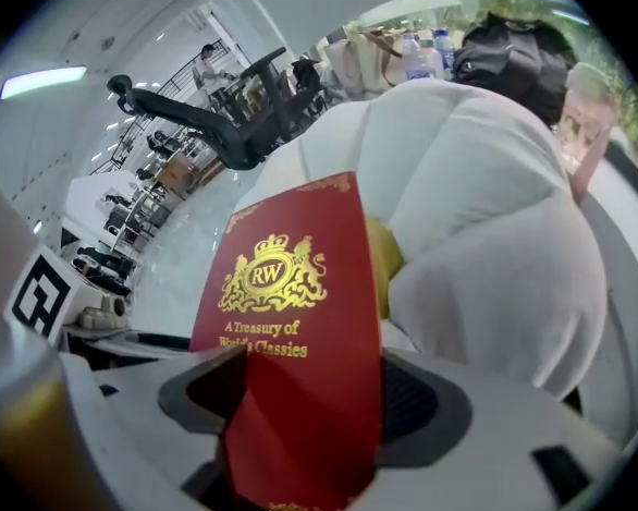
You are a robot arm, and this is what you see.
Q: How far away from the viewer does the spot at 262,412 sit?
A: Around 8.2 centimetres.
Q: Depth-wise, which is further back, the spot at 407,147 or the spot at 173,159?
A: The spot at 173,159.
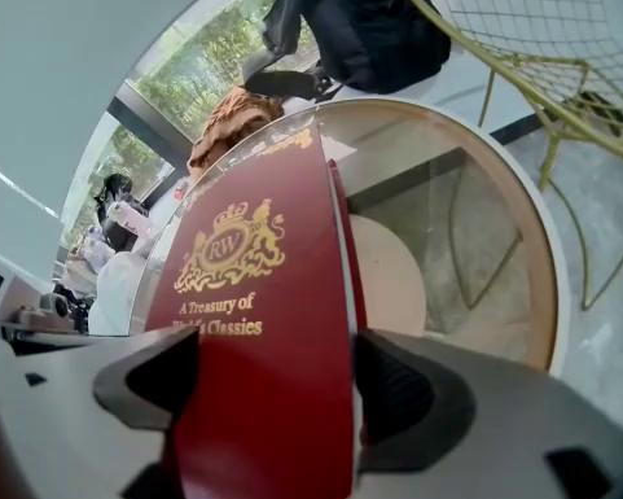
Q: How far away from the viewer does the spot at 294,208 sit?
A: Around 9.9 centimetres.
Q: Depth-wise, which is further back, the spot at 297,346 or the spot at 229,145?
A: The spot at 229,145.
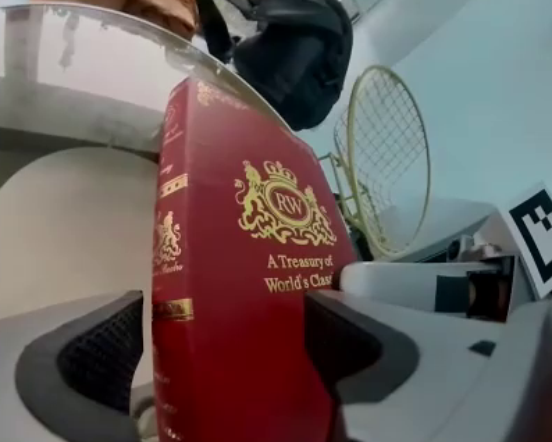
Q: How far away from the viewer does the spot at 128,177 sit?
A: Around 35.7 centimetres.
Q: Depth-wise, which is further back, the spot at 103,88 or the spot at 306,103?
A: The spot at 306,103.
